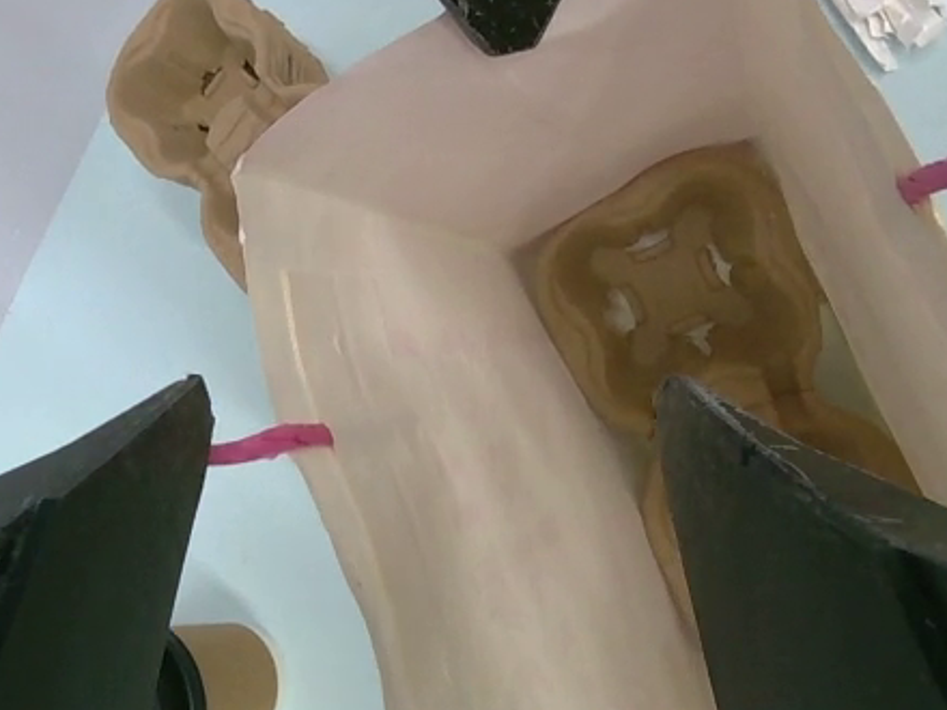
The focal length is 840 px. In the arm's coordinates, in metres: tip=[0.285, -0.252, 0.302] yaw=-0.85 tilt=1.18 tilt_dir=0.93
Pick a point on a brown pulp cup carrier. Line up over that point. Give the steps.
Brown pulp cup carrier: pixel (679, 278)
Spot straight below the gripper: (711, 468)
Gap right in the image ≈ 0.006 m, after correcting for the viewing angle (in raw pixels, the point is left of the landing spot)
Gap up in the image ≈ 0.075 m
Image right, in the arm's axes = (cos(yaw), sin(yaw)) = (cos(-0.85), sin(-0.85)) = (0.660, -0.751)
Image up, in the arm's axes = (-sin(yaw), cos(yaw)) = (0.751, 0.660)
Move = gap right × image right + gap up × image up = 0.006 × (0.660, -0.751) + 0.075 × (0.751, 0.660) = (0.060, 0.045) m
New position = tip + move = (0.285, -0.252) + (0.060, 0.045) = (0.345, -0.207) m
Distance to move = √(0.060² + 0.045²) = 0.075 m
Lined up before the move (within 0.02 m)? 0.075 ≥ 0.02, so no
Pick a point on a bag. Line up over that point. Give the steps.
Bag: pixel (472, 489)
Spot straight below the gripper: (711, 468)
Gap right in the image ≈ -0.024 m
Gap up in the image ≈ -0.014 m
Image right, in the arm's axes = (cos(yaw), sin(yaw)) = (cos(-0.85), sin(-0.85)) = (0.660, -0.751)
Image up, in the arm's axes = (-sin(yaw), cos(yaw)) = (0.751, 0.660)
Move = gap right × image right + gap up × image up = -0.024 × (0.660, -0.751) + (-0.014) × (0.751, 0.660) = (-0.026, 0.009) m
New position = tip + move = (0.285, -0.252) + (-0.026, 0.009) = (0.259, -0.243) m
Distance to move = √((-0.026)² + 0.009²) = 0.028 m
Lined up before the move (within 0.02 m)? 0.028 ≥ 0.02, so no
